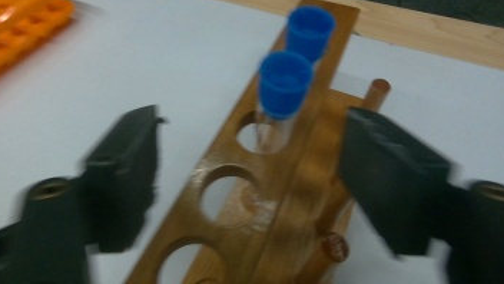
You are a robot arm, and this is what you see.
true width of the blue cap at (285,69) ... 1.4 cm
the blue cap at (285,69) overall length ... 2.1 cm
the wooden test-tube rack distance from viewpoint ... 17.4 cm
